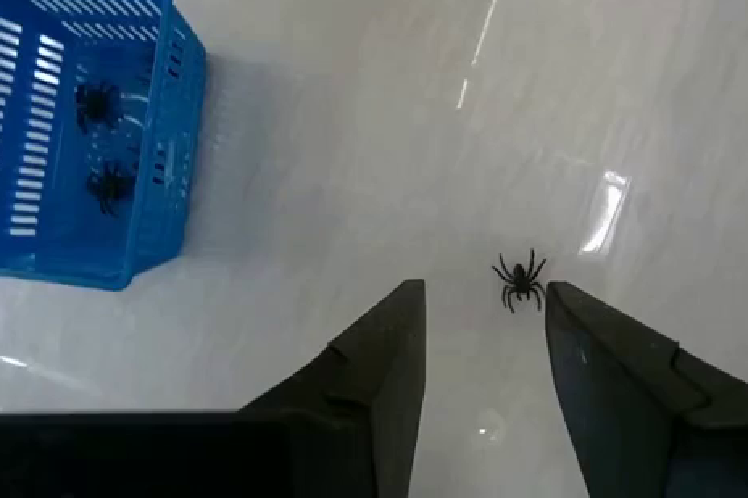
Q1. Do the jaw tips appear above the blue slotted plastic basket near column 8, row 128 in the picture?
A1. no

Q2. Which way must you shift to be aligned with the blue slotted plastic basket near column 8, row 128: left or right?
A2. left

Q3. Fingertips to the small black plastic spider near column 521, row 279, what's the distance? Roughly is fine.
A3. approx. 0.17 m

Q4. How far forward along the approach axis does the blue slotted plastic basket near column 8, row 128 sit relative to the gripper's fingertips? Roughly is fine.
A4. approx. 0.19 m

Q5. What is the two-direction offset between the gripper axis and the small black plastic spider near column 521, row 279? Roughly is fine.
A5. right: 0.03 m, down: 0.07 m

